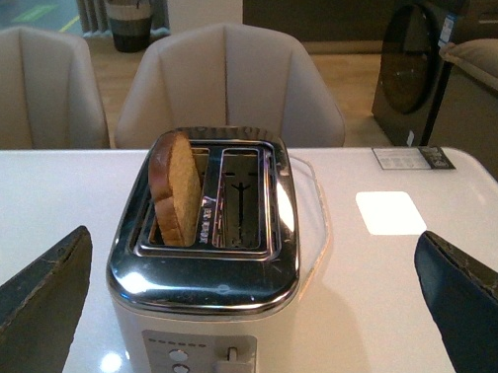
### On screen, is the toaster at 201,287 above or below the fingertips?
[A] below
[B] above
A

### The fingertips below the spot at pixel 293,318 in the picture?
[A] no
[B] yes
A

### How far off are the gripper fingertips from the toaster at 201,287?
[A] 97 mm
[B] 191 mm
B

